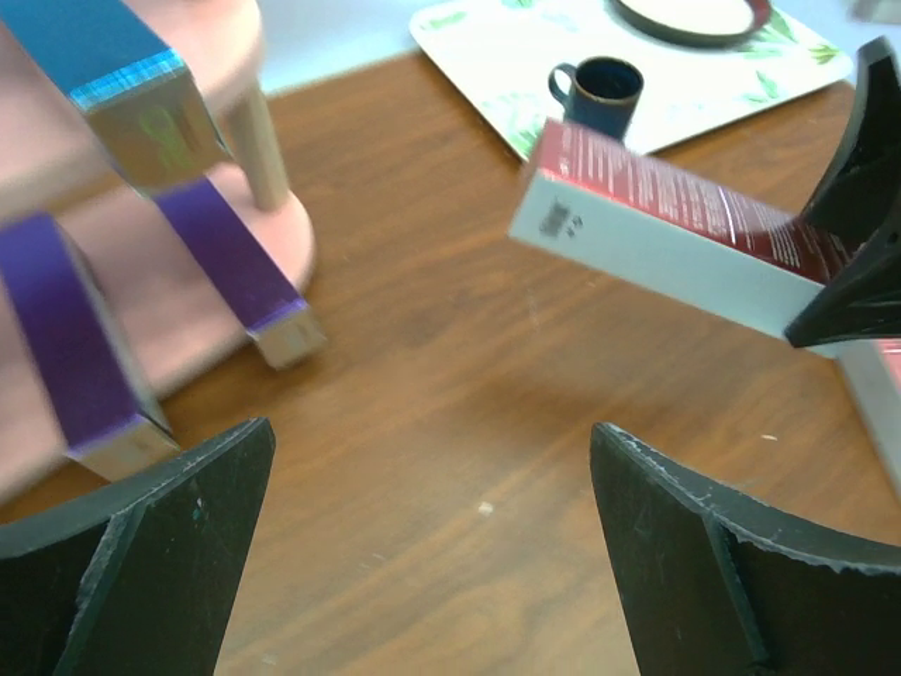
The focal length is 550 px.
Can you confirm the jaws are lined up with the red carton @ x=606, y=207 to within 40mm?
No
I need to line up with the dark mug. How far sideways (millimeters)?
Looks like 128mm to the right.
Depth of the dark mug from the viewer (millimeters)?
457mm from the camera.
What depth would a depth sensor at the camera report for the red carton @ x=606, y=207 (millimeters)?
It's 259mm away.
